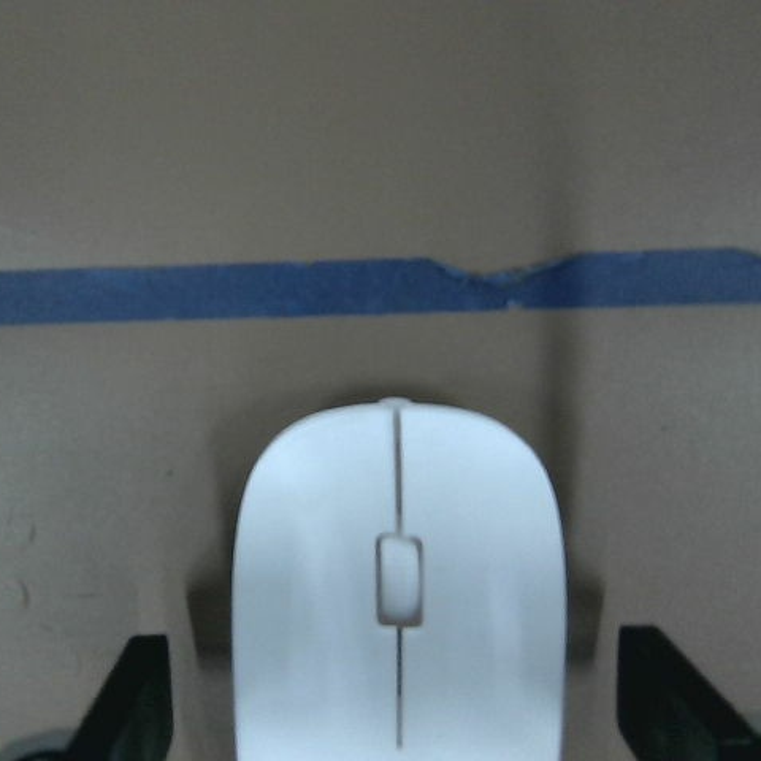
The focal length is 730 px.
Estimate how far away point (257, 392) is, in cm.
13.7
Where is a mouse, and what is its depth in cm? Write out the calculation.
Location: (400, 585)
Edge pixels: (233, 579), (565, 579)
Size in pixels = 565 − 233 = 332 px
True size ≈ 5.6 cm
Depth = focal length × true size / size in pixels = 730 × 5.6 / 332 = 12.3 cm
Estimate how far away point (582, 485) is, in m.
0.140
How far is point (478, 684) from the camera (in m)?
0.125
